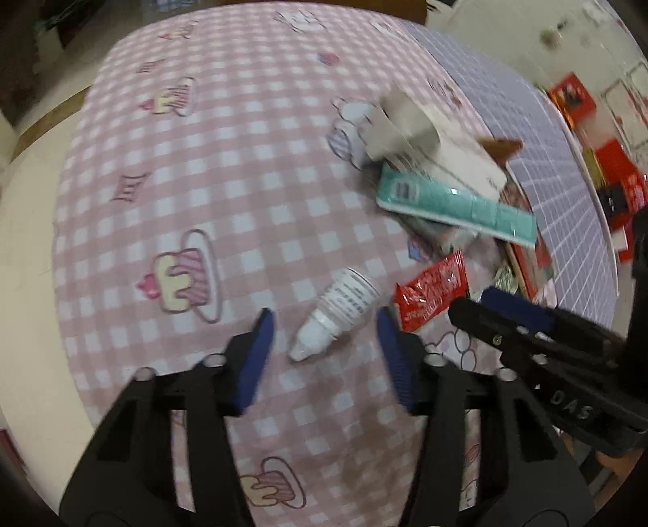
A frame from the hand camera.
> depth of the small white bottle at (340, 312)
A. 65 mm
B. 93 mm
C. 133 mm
C
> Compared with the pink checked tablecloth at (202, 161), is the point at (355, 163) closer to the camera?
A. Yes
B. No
B
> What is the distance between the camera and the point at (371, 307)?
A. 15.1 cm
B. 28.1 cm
A
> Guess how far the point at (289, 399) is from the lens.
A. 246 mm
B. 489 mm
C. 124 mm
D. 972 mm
C
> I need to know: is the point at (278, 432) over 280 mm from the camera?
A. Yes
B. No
B
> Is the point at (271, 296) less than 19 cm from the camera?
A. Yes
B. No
A
